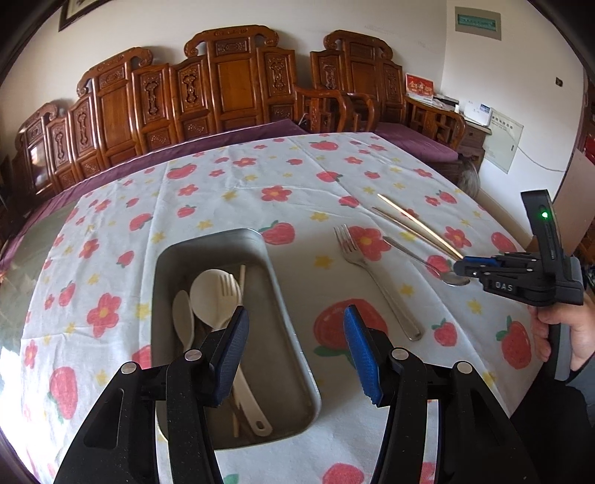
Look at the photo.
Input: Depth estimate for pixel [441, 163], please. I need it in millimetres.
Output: 946 millimetres
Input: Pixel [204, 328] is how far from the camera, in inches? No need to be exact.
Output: 9 inches
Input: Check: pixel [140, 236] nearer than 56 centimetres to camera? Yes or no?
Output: Yes
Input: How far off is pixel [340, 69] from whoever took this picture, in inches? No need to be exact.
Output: 41 inches
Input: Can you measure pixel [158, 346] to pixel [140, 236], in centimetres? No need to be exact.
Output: 24 centimetres
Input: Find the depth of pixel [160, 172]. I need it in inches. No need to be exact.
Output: 20 inches
